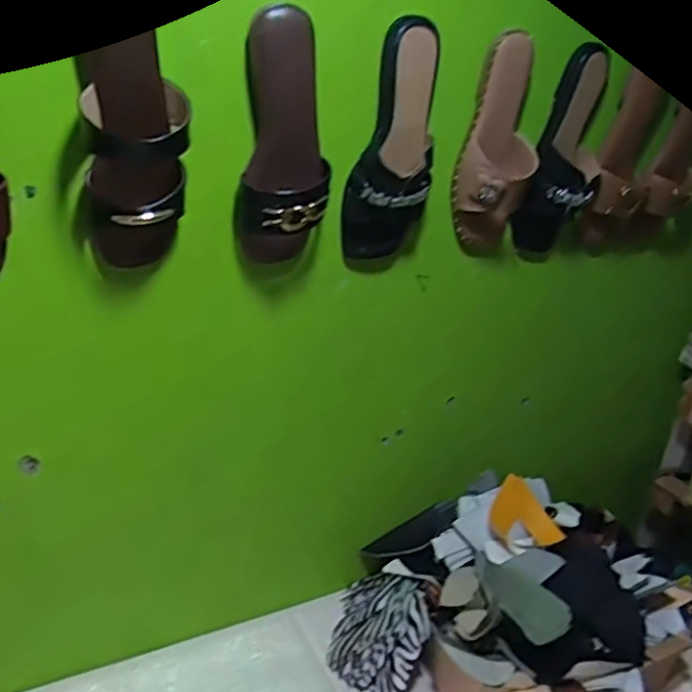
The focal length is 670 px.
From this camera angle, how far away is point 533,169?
2.443 ft

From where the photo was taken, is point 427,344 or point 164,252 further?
point 427,344

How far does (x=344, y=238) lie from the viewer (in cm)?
75.9

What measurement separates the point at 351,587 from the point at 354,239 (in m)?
0.548

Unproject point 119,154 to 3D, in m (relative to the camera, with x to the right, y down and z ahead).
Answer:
(-0.198, -0.167, 0.583)

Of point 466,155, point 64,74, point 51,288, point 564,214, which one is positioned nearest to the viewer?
point 64,74

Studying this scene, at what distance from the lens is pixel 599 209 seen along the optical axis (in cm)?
85.5

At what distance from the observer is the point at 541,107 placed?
799 millimetres

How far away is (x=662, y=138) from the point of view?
0.848m

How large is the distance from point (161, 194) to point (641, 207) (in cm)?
60.2

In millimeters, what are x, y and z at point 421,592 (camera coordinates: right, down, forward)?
(102, 332, 894)

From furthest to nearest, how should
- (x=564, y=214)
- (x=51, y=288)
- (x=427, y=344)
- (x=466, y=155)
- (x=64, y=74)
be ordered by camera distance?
(x=427, y=344), (x=564, y=214), (x=466, y=155), (x=51, y=288), (x=64, y=74)

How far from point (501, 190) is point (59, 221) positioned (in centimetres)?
46.3

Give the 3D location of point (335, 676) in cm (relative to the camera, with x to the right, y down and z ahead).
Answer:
(-1.4, 44.7, 89.9)

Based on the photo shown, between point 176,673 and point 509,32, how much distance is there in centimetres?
88.7

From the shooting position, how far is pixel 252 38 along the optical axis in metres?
0.606

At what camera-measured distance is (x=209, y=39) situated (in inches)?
24.28

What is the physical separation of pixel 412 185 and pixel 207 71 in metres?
0.235

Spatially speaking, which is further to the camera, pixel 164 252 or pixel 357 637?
pixel 357 637

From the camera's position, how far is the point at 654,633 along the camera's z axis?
0.861 meters

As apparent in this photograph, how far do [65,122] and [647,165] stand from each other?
0.704 meters

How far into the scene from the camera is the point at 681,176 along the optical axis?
874 mm
